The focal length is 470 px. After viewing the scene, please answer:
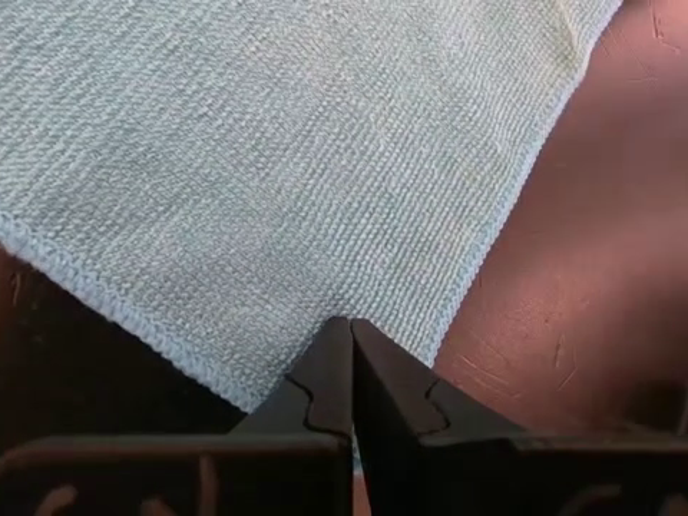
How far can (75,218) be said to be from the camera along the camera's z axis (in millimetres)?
86

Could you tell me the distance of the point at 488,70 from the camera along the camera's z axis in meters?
0.14

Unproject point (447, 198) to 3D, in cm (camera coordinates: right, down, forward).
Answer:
(2.8, -1.6, 13.1)

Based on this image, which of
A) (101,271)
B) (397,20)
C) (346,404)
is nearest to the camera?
(346,404)

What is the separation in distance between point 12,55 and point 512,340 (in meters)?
0.14

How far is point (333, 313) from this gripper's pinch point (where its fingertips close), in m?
0.009

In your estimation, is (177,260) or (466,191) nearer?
(177,260)

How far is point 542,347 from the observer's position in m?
0.15

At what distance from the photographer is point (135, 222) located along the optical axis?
0.302ft

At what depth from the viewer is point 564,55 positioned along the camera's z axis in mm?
152

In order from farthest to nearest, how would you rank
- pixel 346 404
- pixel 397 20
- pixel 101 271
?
pixel 397 20 → pixel 101 271 → pixel 346 404

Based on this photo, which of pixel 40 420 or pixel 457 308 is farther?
pixel 457 308

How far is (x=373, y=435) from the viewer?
0.263 feet

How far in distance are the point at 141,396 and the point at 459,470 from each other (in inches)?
2.85

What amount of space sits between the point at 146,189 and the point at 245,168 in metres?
0.02

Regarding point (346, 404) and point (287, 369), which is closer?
point (346, 404)

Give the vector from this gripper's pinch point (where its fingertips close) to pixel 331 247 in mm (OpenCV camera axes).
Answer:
(-4, -23, 4)

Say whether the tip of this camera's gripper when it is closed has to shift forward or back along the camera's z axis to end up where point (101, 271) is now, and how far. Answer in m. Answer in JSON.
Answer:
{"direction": "back", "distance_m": 0.022}

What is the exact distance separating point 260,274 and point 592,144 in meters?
0.12

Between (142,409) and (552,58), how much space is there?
0.503 feet

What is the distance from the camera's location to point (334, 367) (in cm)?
7.9

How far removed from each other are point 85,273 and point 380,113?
0.08m

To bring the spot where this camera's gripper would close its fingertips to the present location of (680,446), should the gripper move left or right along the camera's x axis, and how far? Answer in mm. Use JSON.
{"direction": "right", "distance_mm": 25}

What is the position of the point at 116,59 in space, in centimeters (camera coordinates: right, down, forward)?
(-4.7, -4.1, 9.2)

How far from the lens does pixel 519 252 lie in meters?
0.14

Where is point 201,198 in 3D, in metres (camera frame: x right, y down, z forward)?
(-0.031, -0.013, 0.099)

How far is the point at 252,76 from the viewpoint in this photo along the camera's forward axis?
0.11m
